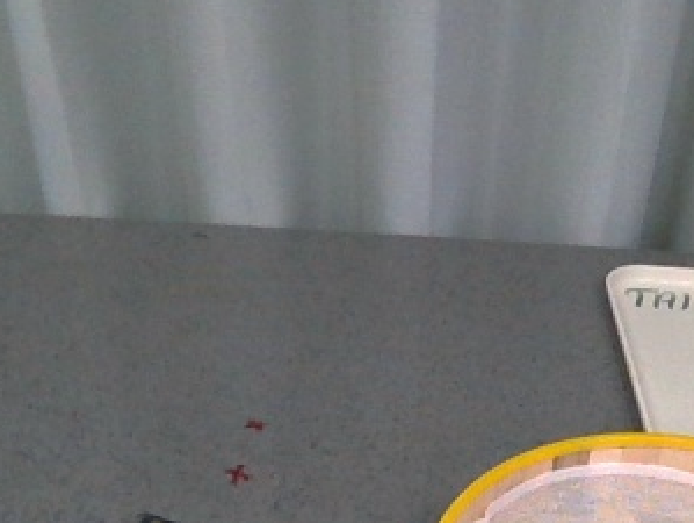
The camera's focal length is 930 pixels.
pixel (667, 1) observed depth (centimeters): 69.0
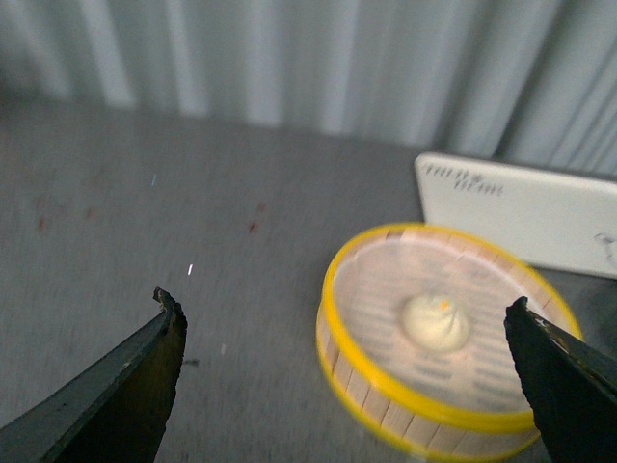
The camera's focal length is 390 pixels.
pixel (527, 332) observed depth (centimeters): 9.0
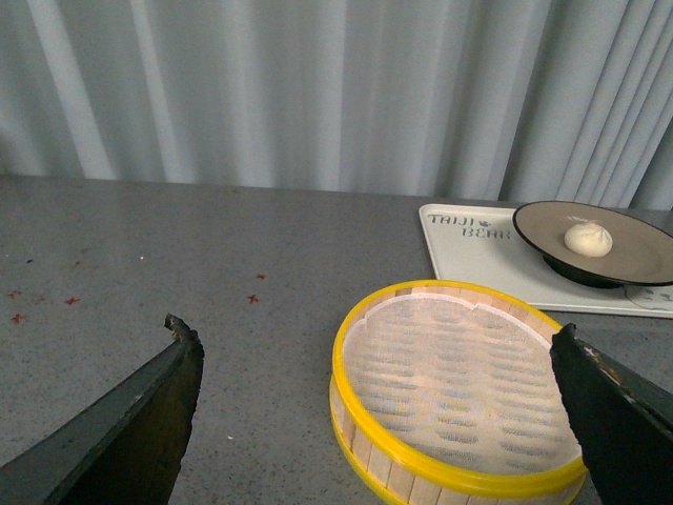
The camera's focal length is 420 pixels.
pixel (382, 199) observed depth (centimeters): 78.4
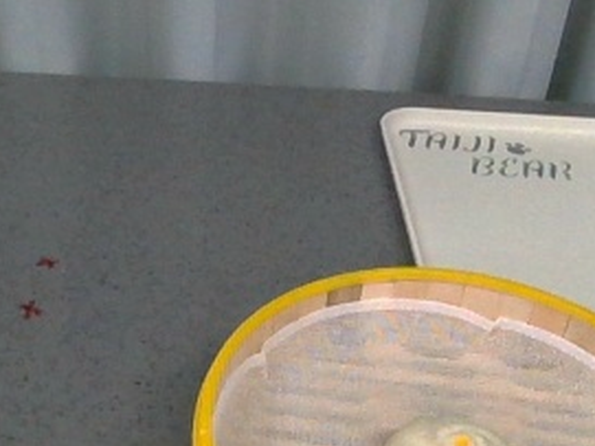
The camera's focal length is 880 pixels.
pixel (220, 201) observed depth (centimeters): 61.2
